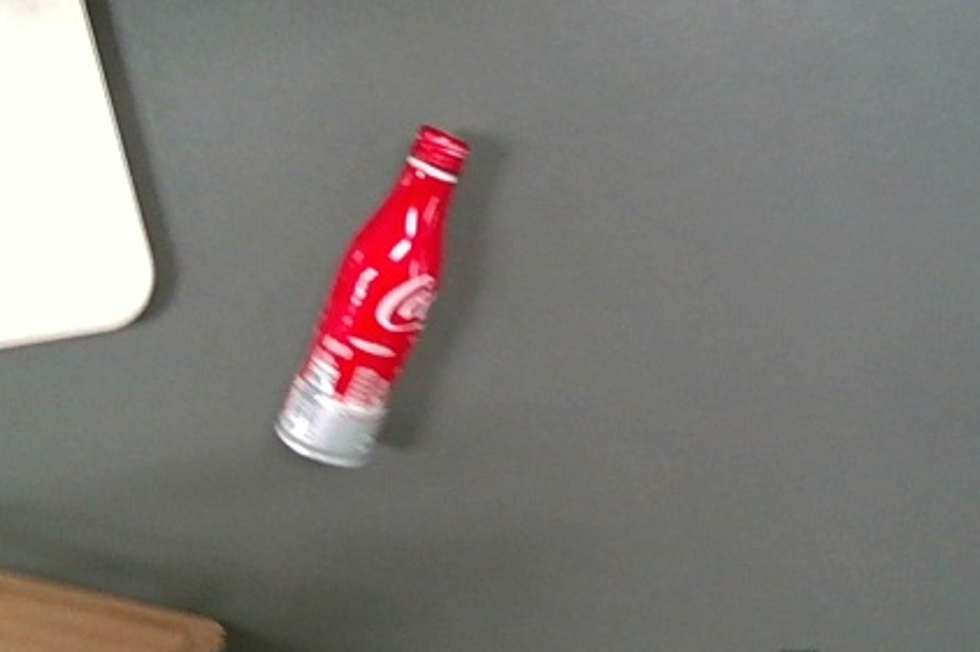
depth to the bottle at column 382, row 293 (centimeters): 45.6
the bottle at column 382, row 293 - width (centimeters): 4.9
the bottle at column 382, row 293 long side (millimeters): 185
